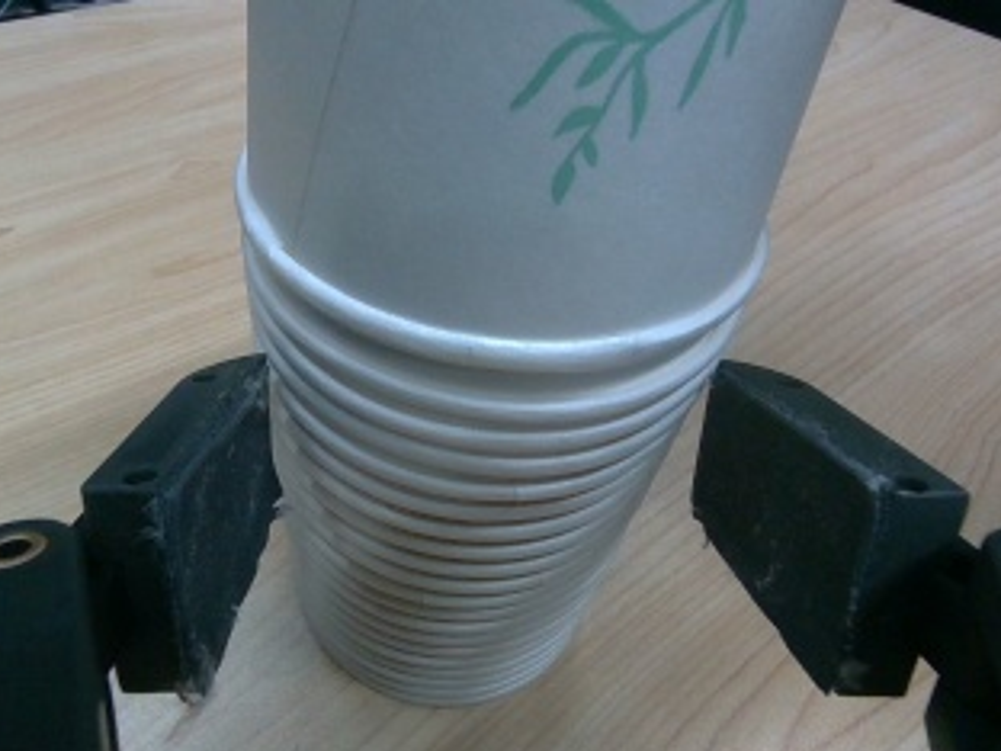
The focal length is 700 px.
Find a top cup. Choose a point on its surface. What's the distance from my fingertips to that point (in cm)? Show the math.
Where the fingertips would meet: at (483, 432), depth ≈ 11.4 cm
Top cup: at (521, 152), depth ≈ 5.6 cm
Ahead = object depth - fingertip depth = 5.6 - 11.4 = -5.8 cm
Right of the fingertips ≈ -0.2 cm
Down from the fingertips ≈ -2.6 cm
Straight-line distance = √(ahead² + right² + down²) = √((-5.8)² + (-0.2)² + (-2.6)²) = 6.4 cm
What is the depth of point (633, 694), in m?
0.154
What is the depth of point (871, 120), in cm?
35.3
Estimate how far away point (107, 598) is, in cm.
6.8
